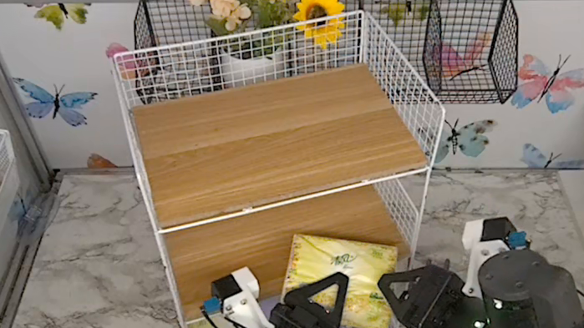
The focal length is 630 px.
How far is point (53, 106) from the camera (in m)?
1.15
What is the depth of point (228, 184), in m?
0.65
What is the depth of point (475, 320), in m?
0.58
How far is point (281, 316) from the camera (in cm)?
63.7
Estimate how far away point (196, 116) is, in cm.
73.5
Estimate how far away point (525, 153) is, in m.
1.24
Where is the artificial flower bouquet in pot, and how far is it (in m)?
(255, 12), 0.867 m
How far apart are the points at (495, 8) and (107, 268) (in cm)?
76.4
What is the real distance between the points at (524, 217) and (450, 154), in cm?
19.3
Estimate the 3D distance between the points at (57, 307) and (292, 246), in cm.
51.5
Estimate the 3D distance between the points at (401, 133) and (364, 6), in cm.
33.2
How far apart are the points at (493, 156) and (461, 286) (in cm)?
69.7
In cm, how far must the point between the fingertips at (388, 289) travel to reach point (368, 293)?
2.3
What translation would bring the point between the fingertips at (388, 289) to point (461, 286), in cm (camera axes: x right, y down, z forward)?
6.1, -1.0, -8.6
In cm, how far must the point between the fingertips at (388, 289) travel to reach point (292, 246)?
12.2
